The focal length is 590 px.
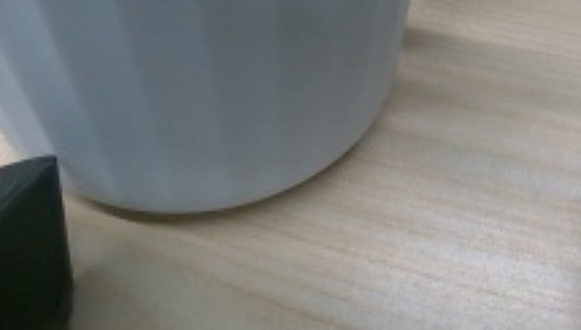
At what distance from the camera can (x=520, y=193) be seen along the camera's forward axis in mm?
110

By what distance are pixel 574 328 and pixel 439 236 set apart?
1.01 inches

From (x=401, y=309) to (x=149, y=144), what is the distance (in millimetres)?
48

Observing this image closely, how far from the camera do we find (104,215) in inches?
4.28

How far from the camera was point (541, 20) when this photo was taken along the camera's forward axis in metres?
0.141

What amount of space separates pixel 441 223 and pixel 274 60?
0.155ft

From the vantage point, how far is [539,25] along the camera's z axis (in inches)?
5.48

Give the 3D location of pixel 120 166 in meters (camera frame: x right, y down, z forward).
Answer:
(-0.025, 0.000, 0.086)

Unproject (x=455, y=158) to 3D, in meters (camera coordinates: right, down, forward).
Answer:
(0.033, -0.001, 0.116)

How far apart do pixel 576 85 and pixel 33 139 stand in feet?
0.359

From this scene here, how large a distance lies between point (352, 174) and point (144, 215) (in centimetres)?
4.0

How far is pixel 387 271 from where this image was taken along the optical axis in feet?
0.332

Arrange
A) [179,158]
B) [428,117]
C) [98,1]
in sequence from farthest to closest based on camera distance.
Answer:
[428,117], [179,158], [98,1]

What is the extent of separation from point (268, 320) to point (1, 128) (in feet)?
0.170

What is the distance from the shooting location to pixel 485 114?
0.123 m

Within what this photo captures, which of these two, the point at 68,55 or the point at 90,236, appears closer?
the point at 68,55

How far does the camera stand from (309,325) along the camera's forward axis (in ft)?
0.315

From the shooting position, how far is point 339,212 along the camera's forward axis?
0.356 feet

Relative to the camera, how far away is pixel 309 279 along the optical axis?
0.331 feet

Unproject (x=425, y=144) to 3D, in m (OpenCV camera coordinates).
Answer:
(0.027, -0.004, 0.118)

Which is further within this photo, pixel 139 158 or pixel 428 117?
pixel 428 117

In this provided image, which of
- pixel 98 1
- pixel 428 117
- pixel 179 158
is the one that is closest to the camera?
pixel 98 1

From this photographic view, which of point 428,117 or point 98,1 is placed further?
point 428,117
